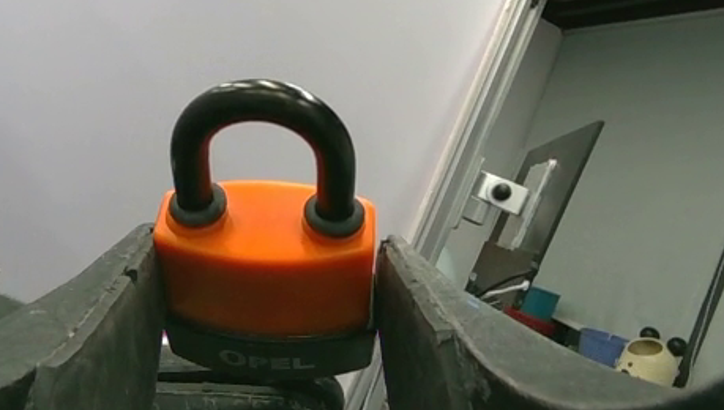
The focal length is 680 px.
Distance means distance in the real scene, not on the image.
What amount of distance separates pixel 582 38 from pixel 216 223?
4.108 meters

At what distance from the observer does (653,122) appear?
129.97 inches

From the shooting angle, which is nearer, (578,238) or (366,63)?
(366,63)

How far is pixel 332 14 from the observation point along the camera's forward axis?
81.2 cm

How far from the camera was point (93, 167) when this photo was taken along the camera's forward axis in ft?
2.413

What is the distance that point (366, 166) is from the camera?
0.868 meters

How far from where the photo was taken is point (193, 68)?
757mm

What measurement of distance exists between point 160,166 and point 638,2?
337.6 centimetres

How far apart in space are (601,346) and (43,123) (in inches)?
104.57

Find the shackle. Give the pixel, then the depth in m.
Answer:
[264, 142], 0.808 m

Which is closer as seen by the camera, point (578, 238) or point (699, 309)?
point (699, 309)

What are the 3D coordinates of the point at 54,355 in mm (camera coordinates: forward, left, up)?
(76, 35, -17)

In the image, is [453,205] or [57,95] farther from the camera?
[453,205]

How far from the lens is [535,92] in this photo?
4.065 meters

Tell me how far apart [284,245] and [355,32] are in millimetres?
740

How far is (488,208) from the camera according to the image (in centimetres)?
90.3

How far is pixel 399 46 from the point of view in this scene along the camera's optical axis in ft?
2.811

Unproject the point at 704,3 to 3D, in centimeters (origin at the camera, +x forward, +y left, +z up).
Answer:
(330.2, -157.9, 94.0)
